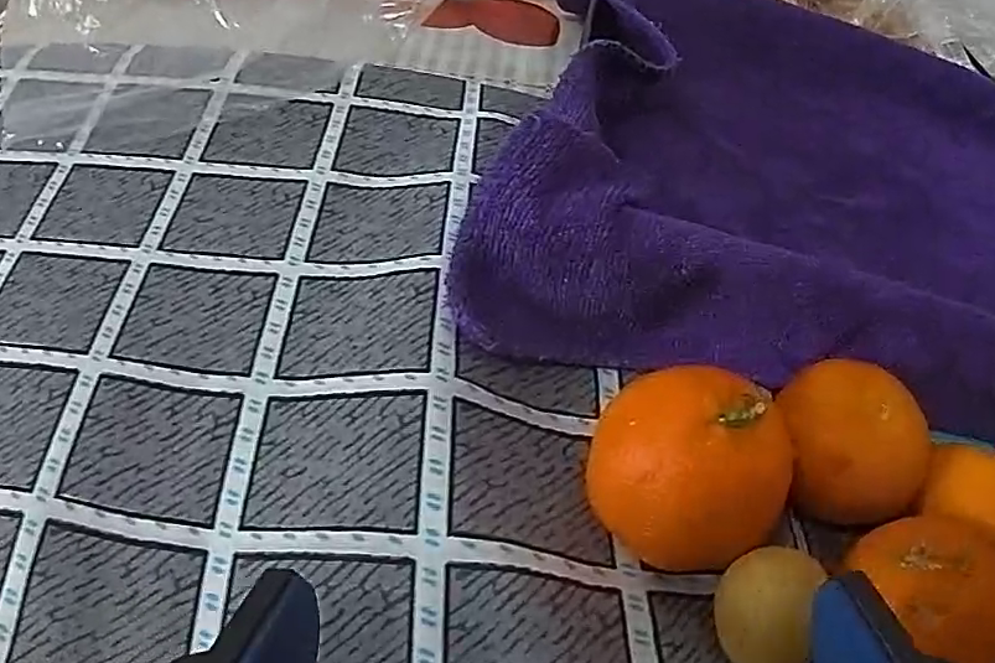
The breadth of the large orange seen at x=690, y=449 is about 4.1cm.
